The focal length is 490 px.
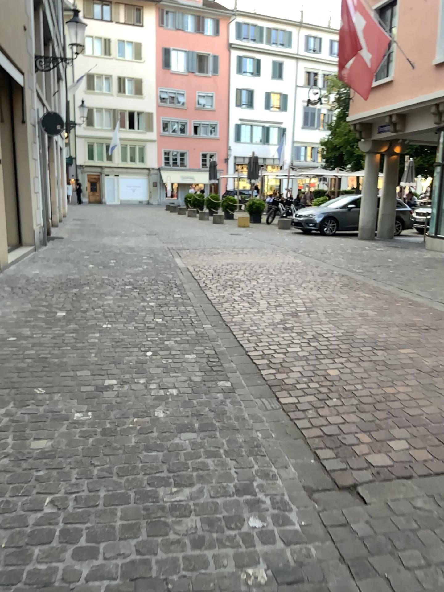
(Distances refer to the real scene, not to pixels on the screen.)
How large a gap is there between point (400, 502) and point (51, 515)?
145 cm

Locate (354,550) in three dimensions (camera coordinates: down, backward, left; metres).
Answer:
(0.97, -1.84, -0.49)

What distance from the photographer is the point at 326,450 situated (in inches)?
101

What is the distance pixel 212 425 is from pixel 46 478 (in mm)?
955

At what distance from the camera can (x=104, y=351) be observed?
157 inches

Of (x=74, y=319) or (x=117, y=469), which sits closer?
(x=117, y=469)

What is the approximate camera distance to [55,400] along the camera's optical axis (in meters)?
3.05

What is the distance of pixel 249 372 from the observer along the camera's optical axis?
146 inches

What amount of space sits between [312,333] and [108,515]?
302cm

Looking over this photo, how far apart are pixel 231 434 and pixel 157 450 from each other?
438 mm

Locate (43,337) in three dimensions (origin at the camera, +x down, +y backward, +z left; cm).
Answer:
(41, -425, 152)

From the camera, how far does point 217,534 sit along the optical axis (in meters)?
1.89

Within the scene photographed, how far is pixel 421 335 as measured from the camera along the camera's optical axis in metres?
4.56

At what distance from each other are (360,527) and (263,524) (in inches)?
15.3

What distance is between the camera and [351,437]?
2.70 metres

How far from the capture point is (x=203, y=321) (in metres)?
4.97

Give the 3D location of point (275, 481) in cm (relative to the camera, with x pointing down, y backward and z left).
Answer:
(88, -228, -25)

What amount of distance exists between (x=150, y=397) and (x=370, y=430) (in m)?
1.35

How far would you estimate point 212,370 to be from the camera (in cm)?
373
